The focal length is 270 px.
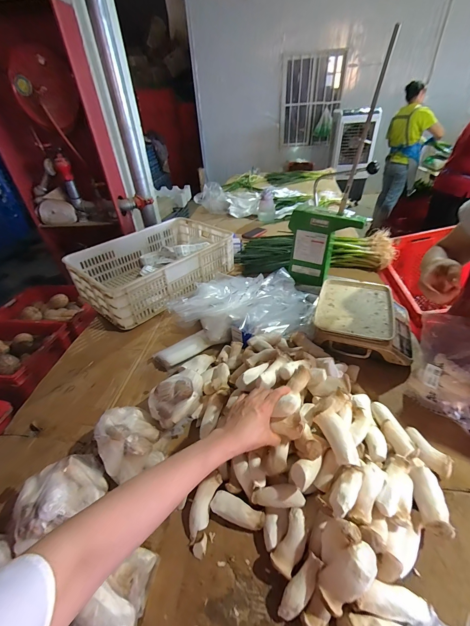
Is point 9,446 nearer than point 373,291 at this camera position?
Yes

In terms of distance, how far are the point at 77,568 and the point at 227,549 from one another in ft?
0.96

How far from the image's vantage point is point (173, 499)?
353 mm

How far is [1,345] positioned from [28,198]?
103.9cm

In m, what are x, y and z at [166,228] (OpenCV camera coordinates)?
(-0.339, -0.420, 1.365)

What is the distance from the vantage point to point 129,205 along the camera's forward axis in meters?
2.02

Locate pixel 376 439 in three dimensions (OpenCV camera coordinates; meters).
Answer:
(0.264, 0.235, 0.510)

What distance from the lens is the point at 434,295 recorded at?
1.733 feet

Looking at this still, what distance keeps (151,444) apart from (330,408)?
0.36 m

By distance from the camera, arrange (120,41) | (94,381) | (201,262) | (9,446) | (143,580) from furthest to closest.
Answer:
(120,41) → (201,262) → (94,381) → (9,446) → (143,580)

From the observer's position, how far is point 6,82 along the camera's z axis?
5.375ft

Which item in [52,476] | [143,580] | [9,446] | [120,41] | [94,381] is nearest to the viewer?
[143,580]

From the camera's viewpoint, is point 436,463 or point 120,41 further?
point 120,41

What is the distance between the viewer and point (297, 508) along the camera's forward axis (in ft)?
1.49

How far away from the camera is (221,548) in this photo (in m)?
0.47

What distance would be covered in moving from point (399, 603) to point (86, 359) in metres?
0.87

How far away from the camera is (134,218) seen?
2.11 metres

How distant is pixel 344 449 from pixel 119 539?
1.129 ft

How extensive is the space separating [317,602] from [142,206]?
86.73 inches

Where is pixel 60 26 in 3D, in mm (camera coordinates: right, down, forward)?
(-908, -1494, 1440)

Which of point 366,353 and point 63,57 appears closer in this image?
point 366,353

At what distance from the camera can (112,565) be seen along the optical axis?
0.29 m

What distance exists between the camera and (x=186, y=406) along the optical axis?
1.948ft
